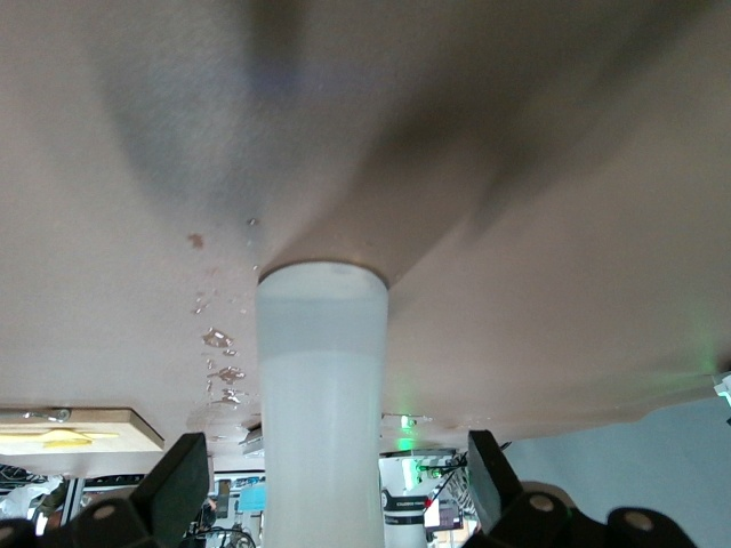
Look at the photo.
What depth would a depth sensor at the camera report for pixel (x=163, y=491) (meters)? Tell me briefly. About 0.116 m from the camera.
how far is it pixel (x=651, y=188) to pixel (x=70, y=26)
I need it in meters. Tell me briefly. approx 0.194 m
Find how much deeper pixel (x=295, y=231) is than pixel (x=232, y=97) in this image. I need it in meters. Tell me briefly. It's 0.064 m farther away.
which is deeper pixel (x=70, y=26) or pixel (x=651, y=486)
Tell me briefly. Pixel (x=651, y=486) sits farther back.
What's the camera depth reading for pixel (x=651, y=188) (meters)? Tell me briefly. 0.170 m.
